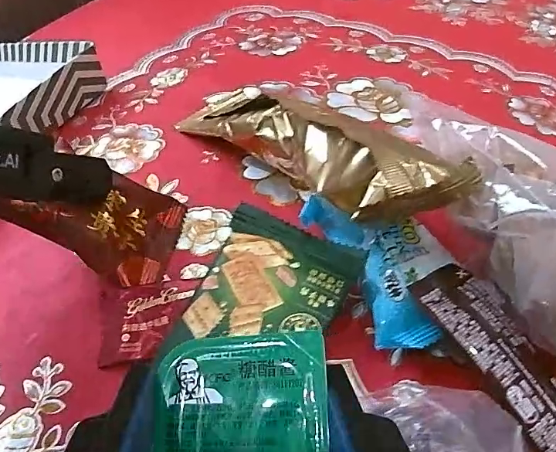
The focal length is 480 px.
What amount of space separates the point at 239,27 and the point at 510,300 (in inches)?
12.40

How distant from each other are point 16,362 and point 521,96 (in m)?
0.318

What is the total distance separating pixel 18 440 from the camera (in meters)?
0.147

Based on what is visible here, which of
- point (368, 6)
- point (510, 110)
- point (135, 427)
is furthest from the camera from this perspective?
point (368, 6)

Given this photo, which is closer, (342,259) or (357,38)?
(342,259)

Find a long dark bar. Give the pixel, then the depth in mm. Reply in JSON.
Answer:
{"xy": [536, 388], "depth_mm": 125}

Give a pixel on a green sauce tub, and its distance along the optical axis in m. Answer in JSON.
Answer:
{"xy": [241, 440], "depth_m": 0.101}

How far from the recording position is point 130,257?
0.175 meters

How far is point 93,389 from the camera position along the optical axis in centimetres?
16.2

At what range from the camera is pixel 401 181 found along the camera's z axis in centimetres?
13.4

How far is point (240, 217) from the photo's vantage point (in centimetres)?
18.1

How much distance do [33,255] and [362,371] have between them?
164 millimetres

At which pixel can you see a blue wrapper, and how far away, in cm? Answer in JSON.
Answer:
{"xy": [394, 303], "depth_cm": 15.6}

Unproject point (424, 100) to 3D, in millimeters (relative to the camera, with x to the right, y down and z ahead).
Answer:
(89, -76, 272)

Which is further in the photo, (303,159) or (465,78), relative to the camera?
(465,78)

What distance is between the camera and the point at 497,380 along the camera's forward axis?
0.421ft

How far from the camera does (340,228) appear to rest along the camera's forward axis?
0.626 feet

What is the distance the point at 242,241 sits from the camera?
173mm

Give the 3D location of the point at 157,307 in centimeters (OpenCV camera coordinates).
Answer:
(-4.8, 3.2, 18.3)

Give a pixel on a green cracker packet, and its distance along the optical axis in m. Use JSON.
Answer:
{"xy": [265, 279], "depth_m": 0.164}

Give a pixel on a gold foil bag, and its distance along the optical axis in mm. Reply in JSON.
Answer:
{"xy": [342, 161], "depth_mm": 149}

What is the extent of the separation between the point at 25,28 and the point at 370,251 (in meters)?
0.703
